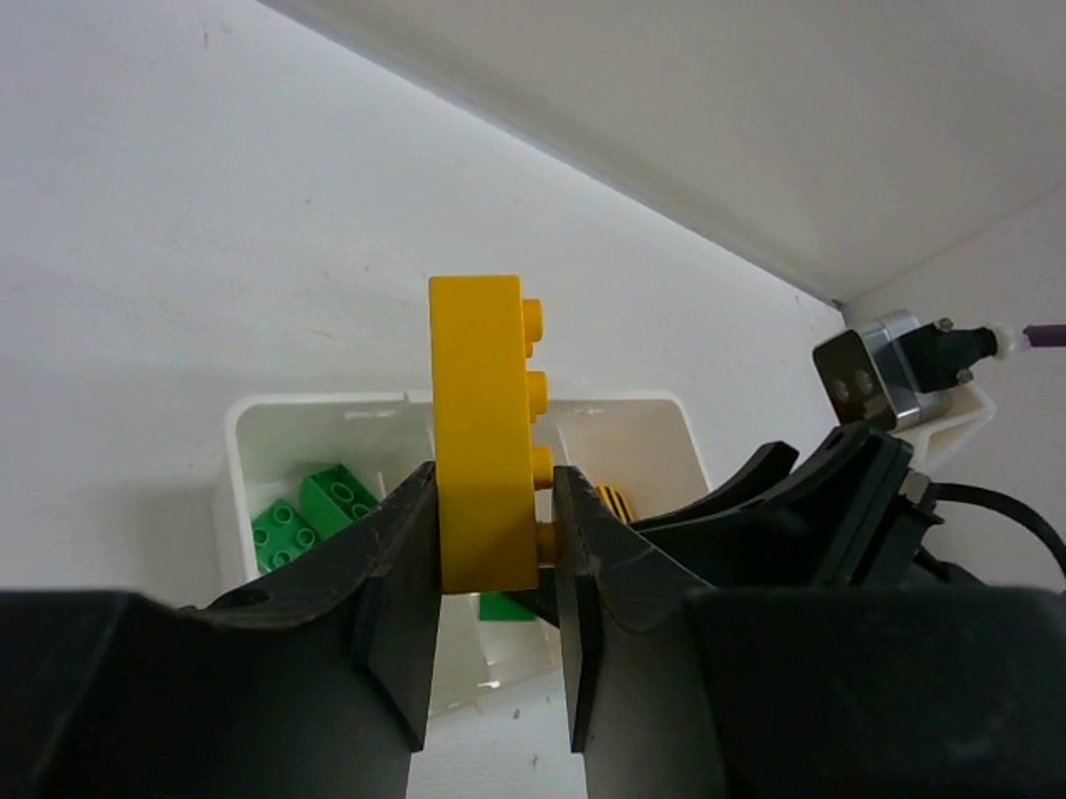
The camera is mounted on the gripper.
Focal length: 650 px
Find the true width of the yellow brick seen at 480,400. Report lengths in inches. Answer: 0.7 inches.
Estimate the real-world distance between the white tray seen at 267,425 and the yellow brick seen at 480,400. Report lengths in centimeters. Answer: 18.3 centimeters.
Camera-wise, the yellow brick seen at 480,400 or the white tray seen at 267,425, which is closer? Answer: The yellow brick.
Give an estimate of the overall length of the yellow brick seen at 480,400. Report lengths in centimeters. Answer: 6.2 centimeters.
